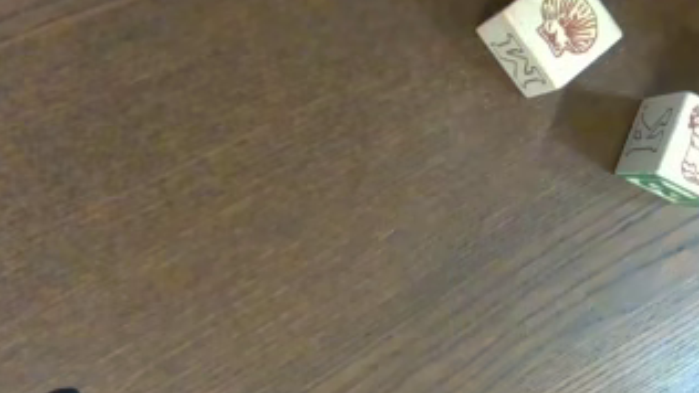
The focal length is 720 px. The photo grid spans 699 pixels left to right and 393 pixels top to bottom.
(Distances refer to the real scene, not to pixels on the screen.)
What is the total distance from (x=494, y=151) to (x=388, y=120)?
0.127 feet

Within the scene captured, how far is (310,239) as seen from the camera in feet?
0.786

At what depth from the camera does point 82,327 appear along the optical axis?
0.233 m

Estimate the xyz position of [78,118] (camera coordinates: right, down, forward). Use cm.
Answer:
(-8.1, -2.4, 23.1)

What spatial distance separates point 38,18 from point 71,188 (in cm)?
5.2

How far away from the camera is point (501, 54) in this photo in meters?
0.238

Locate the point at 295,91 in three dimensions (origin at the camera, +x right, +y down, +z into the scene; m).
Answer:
(-0.017, -0.034, 0.238)

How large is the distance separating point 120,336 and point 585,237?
157 mm

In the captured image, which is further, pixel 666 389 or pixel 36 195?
pixel 666 389

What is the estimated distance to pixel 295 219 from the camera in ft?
0.784

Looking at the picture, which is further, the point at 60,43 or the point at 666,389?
the point at 666,389

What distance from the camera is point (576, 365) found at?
250 millimetres

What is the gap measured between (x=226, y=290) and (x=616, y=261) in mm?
136

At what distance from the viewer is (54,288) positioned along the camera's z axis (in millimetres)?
231

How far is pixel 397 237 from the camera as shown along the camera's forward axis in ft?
0.796

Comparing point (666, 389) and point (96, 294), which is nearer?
point (96, 294)

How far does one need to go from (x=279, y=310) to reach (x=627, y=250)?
125 millimetres

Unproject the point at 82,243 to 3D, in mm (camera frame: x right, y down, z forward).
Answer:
(-80, 14, 232)

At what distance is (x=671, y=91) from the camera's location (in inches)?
9.95

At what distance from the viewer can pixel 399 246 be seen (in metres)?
0.243
